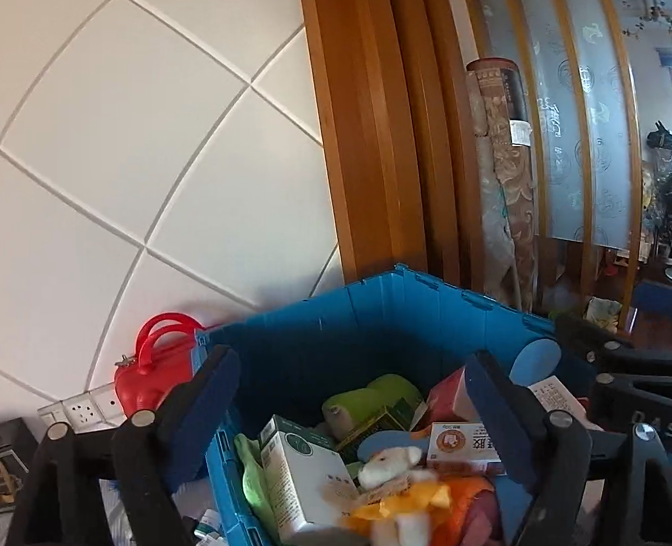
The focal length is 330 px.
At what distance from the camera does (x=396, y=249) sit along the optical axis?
79.1 cm

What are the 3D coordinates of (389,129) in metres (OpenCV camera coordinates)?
(0.116, -0.317, 0.678)

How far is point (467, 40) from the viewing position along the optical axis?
1.011 meters

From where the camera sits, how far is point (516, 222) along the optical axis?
1010 millimetres

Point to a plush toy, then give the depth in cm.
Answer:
(398, 495), 20.5 cm

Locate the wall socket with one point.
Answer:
[80,408]

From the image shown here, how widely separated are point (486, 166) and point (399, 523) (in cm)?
102.4

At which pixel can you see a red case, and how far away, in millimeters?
[151, 371], 506 millimeters

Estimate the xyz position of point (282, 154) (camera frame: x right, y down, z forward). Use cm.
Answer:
(-12.1, -26.4, 70.4)

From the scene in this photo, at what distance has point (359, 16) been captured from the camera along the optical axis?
59.6 centimetres

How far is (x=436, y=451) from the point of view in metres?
0.240

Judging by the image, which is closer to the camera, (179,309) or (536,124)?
(179,309)

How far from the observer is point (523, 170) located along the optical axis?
964 millimetres

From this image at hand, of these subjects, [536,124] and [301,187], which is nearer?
[301,187]

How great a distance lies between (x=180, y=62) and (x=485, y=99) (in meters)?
0.923

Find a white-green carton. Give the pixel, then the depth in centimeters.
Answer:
[305,478], 22.8 centimeters

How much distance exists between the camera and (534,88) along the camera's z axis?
3.166 ft

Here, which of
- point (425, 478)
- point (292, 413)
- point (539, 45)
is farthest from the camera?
point (539, 45)

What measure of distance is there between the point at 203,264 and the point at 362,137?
0.438m

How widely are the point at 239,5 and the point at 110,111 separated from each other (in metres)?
0.377

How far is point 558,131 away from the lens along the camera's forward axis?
0.990 metres

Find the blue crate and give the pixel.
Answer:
(404, 322)
